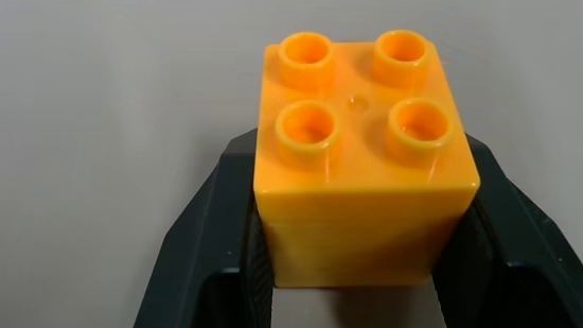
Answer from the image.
the yellow-orange cube at pixel column 367, row 178 - width: 3.3 centimetres.
lens-to-yellow-orange cube at pixel column 367, row 178 distance: 6.2 centimetres.
